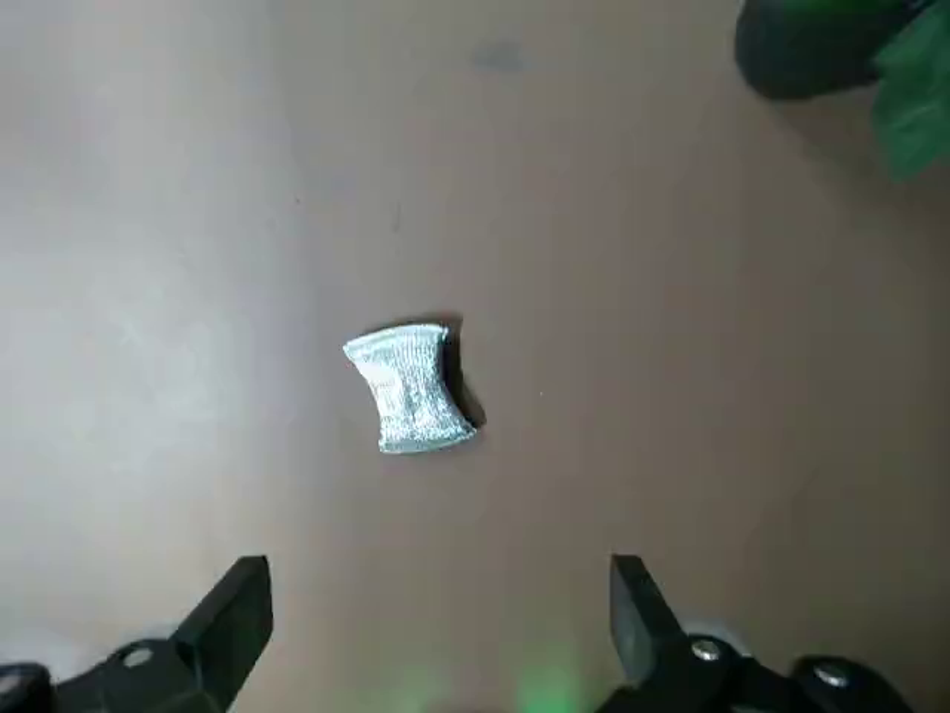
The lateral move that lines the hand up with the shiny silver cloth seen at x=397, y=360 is 63 mm to the left.
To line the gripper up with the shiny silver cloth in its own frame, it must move 13 mm up.
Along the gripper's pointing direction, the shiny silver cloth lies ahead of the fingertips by 351 mm.
